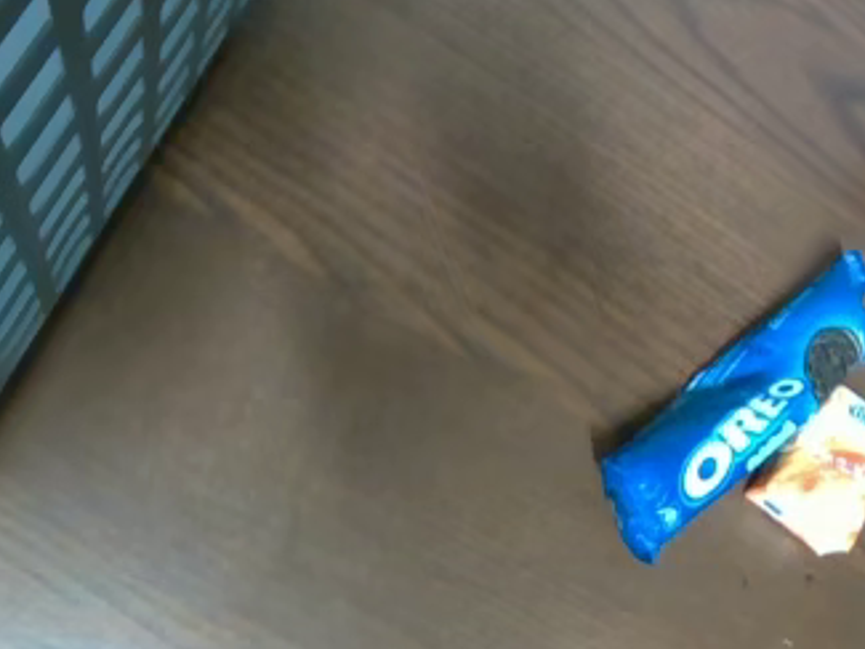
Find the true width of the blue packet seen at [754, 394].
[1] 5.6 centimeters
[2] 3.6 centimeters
1
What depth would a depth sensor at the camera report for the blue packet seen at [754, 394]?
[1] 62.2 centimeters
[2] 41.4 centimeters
2
